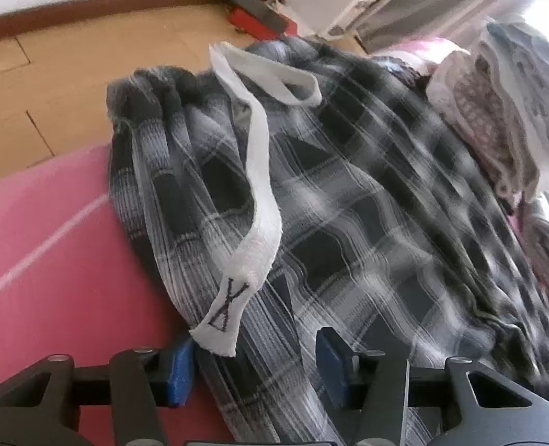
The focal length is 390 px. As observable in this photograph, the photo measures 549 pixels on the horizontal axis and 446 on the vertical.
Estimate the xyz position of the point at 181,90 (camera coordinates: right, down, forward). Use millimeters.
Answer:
(-53, -78, 216)

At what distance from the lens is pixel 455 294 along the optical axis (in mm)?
278

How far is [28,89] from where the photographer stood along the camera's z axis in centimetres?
67.9

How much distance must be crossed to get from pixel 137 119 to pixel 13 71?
0.748 meters

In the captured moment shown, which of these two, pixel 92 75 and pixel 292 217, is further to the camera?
pixel 92 75

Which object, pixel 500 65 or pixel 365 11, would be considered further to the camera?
pixel 365 11

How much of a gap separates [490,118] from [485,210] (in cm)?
14.1

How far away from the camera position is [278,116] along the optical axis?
251mm

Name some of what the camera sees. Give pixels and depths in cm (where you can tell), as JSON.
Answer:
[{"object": "checked pants", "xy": [363, 224], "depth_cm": 24.1}, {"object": "white string", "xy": [259, 213]}]

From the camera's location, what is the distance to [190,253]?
0.147 metres

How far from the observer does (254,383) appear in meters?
0.136

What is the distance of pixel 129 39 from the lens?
908mm

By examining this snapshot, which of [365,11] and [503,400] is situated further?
[365,11]

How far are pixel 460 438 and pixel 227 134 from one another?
0.556 ft

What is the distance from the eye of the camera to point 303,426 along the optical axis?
13.6 centimetres

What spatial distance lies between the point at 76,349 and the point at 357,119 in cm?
26.3

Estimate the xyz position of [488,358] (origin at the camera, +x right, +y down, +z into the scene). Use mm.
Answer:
(175, 108, 272)

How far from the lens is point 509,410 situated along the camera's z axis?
0.064m
